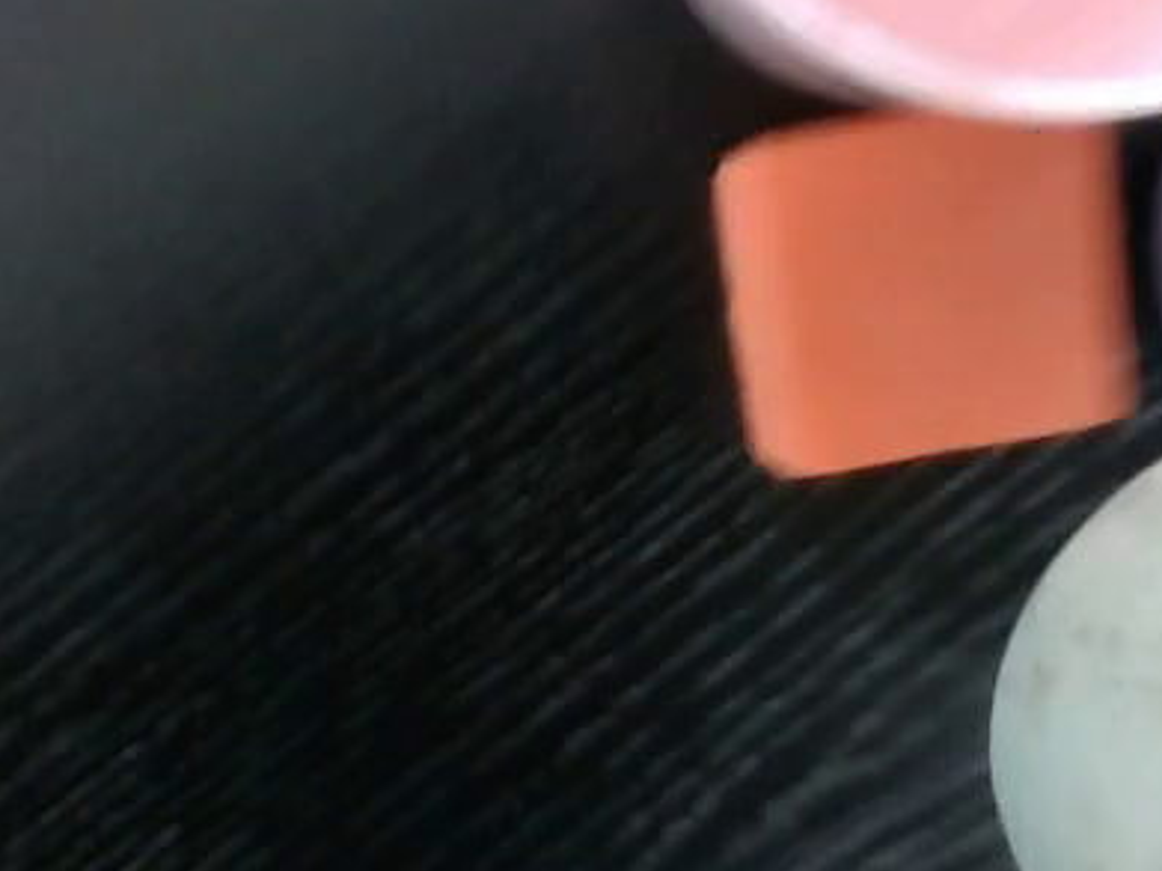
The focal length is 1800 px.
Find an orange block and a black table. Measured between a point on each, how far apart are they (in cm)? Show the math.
Orange block: pixel (931, 292), depth ≈ 21.5 cm
Black table: pixel (105, 596), depth ≈ 26.4 cm
Gap in the image plane ≈ 11.5 cm
Depth gap = 26.4 - 21.5 = 4.9 cm
Total distance = √(gap in the image plane² + depth gap²) = √(11.5² + 4.9²) = 12.5 cm
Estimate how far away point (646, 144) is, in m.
0.256
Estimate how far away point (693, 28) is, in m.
0.254
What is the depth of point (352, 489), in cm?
26.2
